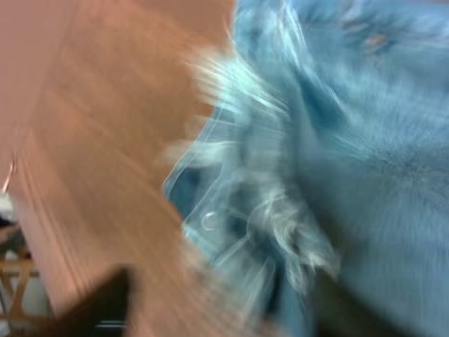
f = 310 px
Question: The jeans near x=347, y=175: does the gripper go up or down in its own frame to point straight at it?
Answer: You'd move down.

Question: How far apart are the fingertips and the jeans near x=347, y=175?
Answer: That's about 15.9 cm.

